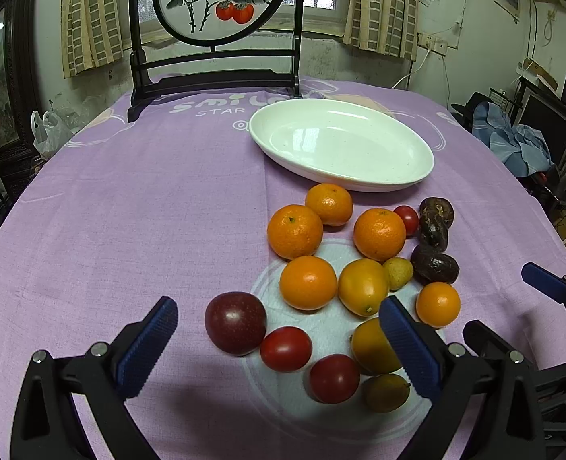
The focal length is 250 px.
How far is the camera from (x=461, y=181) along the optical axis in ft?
0.97

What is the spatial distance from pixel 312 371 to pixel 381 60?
4.138ft

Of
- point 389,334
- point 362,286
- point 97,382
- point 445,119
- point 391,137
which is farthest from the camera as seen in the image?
point 445,119

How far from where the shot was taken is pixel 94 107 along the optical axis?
0.89 metres

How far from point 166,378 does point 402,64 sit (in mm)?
1360

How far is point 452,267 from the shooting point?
16.7 centimetres

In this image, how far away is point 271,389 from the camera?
0.13 metres

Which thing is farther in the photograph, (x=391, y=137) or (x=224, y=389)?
(x=391, y=137)

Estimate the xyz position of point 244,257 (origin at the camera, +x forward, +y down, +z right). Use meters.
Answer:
(0.197, 0.022, -0.031)

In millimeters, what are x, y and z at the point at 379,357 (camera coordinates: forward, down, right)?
(123, 74, 57)

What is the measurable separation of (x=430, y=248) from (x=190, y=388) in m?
0.20

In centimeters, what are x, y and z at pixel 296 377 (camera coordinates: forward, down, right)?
(13.6, 9.3, 0.9)

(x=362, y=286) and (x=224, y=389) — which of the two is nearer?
(x=224, y=389)

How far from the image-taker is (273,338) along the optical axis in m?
0.13

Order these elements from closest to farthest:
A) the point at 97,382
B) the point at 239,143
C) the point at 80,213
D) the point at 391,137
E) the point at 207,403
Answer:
the point at 97,382, the point at 207,403, the point at 80,213, the point at 239,143, the point at 391,137

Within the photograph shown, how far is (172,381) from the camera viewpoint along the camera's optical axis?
12.6 centimetres

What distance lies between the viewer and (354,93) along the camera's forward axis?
1.578ft

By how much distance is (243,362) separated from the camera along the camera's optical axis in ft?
0.46

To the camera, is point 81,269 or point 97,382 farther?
point 81,269

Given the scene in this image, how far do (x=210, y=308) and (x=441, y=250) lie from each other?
20.3 centimetres

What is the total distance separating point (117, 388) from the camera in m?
0.05

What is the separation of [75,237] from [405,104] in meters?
0.66
